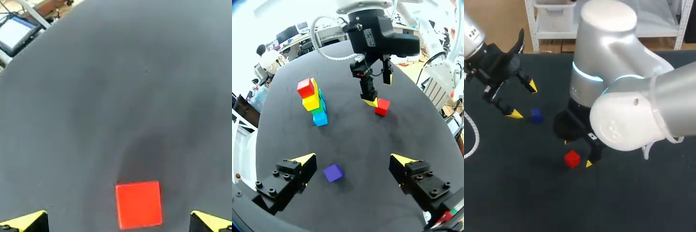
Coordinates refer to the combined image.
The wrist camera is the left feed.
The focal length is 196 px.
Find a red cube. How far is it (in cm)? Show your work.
Location: (138, 204)
Edge pixels: (117, 207), (161, 204)
Span in pixels = √((161 - 117)² + (207 - 204)²) = 44 px
True span ≈ 3.0 cm
Depth = focal length × true span / span in pixels = 196 × 3.0 / 44 = 13.4 cm
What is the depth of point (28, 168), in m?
0.154
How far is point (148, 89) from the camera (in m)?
0.173
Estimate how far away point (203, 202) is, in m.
0.158
